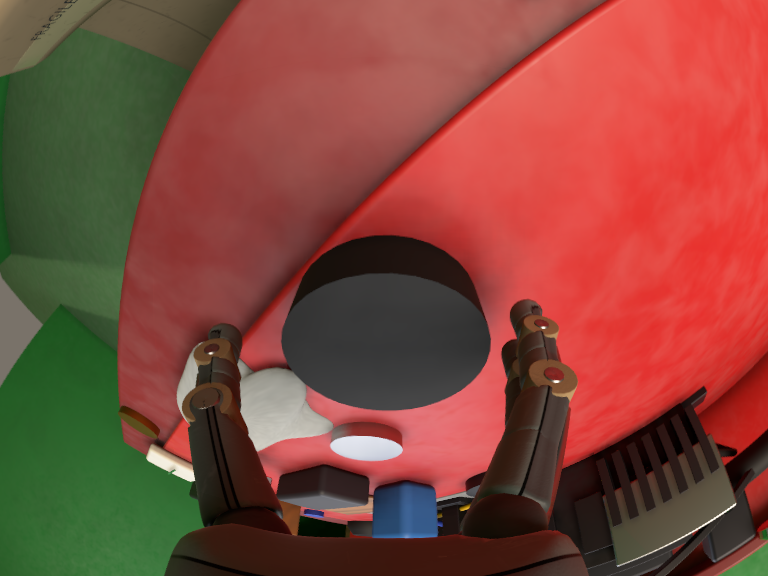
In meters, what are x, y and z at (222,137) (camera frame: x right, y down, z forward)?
(-0.075, -0.070, 0.111)

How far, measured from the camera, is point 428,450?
28.1cm

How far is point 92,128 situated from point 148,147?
362 millimetres

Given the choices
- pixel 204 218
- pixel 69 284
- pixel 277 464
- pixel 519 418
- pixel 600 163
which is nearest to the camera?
pixel 519 418

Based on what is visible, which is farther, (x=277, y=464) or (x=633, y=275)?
(x=277, y=464)

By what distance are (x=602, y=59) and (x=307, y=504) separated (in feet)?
1.722

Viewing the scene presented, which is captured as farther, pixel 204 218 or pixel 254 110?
pixel 204 218

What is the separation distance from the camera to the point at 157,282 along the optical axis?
0.164 metres

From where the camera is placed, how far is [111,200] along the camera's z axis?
2.695 ft

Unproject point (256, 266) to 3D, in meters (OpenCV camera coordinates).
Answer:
(-0.072, -0.012, 0.155)

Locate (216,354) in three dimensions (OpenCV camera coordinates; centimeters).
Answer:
(-6.0, 2.4, 9.1)

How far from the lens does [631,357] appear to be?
7.41 inches

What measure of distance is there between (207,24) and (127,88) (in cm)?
79.3

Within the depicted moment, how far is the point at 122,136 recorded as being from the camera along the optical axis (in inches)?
26.43

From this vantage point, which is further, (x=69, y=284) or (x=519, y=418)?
(x=69, y=284)

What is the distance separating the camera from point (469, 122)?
9.8 centimetres

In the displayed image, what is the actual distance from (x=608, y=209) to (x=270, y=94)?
0.167 meters

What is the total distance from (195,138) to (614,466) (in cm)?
62.7

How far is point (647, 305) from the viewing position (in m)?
0.152

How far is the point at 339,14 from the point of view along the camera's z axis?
8.0cm

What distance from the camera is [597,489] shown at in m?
0.311

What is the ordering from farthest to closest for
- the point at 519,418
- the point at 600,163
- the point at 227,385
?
the point at 600,163 > the point at 227,385 > the point at 519,418

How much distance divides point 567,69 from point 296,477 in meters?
0.472
